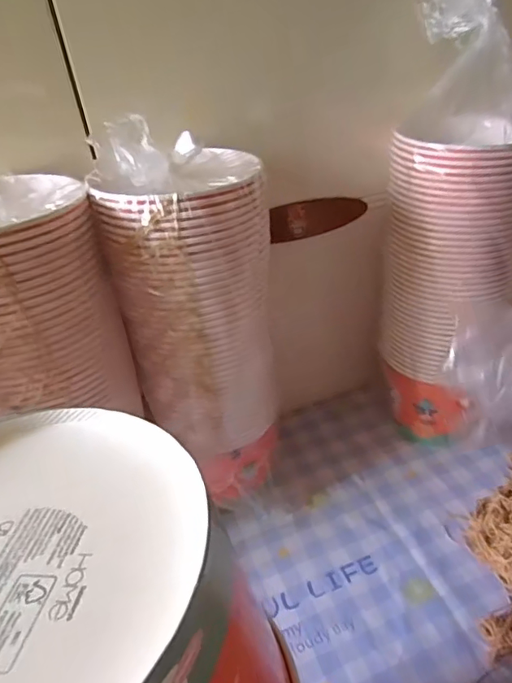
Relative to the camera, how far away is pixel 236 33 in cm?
82.3

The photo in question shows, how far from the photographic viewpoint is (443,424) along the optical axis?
707 mm

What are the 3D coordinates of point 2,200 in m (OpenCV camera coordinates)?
(-0.219, -0.123, 0.459)

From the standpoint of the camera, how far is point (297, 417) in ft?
2.625

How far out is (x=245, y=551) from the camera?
0.635 metres

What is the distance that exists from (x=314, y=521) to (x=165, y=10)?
0.808 metres

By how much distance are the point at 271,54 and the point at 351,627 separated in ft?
2.727

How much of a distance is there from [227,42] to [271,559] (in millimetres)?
788

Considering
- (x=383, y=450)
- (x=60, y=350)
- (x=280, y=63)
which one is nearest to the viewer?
(x=60, y=350)

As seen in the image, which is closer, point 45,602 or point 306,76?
point 45,602

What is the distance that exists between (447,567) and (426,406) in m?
0.215

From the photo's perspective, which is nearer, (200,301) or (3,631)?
(3,631)

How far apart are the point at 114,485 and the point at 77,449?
0.083 ft

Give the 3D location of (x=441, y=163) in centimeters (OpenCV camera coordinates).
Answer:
(19.5, -18.5, 51.3)

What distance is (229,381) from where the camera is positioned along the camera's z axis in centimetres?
55.1

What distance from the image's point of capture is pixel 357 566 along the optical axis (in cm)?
60.5

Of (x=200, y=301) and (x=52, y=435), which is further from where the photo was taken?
(x=200, y=301)

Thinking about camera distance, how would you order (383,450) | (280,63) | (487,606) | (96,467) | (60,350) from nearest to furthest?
(96,467) → (60,350) → (487,606) → (383,450) → (280,63)

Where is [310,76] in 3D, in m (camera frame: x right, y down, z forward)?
(0.091, -0.429, 0.816)

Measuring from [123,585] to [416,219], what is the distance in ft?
1.699

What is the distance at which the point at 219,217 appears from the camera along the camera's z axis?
45.2 centimetres

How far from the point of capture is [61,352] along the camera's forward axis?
18.68 inches

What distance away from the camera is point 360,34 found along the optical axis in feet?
2.469
